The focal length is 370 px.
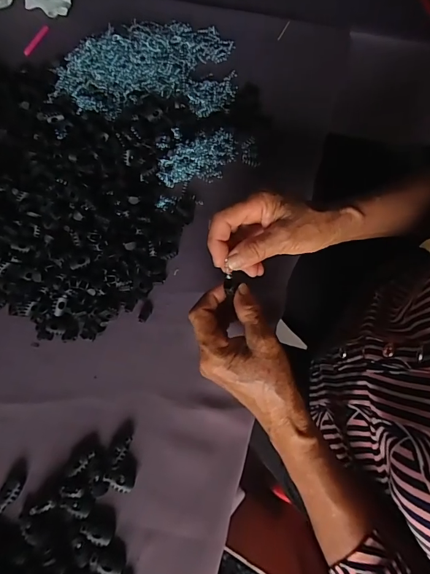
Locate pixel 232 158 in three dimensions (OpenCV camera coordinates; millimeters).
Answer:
(23, -169, 466)

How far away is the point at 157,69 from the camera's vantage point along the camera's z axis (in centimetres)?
50.0

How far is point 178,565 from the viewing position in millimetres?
366

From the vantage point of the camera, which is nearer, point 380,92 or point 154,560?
point 154,560

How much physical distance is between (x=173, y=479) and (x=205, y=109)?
1.408 feet

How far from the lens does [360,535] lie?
0.301 metres

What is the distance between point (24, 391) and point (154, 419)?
0.136 metres

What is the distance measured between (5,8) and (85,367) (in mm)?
601

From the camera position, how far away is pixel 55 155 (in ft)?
1.447

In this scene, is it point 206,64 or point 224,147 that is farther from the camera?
point 206,64

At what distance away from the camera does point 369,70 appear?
565 millimetres

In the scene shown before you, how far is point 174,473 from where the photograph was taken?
0.383m

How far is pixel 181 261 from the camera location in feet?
1.433

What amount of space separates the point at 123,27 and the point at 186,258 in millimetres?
404

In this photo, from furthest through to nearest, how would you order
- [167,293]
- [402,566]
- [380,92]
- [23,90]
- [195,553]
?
[380,92] → [23,90] → [167,293] → [195,553] → [402,566]

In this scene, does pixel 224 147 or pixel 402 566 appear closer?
pixel 402 566

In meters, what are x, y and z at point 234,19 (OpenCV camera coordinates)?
(0.031, -0.445, 0.555)

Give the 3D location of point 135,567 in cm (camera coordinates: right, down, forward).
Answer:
(-6.6, 23.1, 36.7)

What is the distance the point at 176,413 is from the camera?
0.395m

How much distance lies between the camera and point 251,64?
0.554 meters

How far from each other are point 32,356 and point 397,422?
1.148 ft

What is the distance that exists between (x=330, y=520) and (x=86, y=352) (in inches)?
10.51

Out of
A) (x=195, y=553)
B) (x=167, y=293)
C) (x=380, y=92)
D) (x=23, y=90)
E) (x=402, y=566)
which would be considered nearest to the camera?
(x=402, y=566)
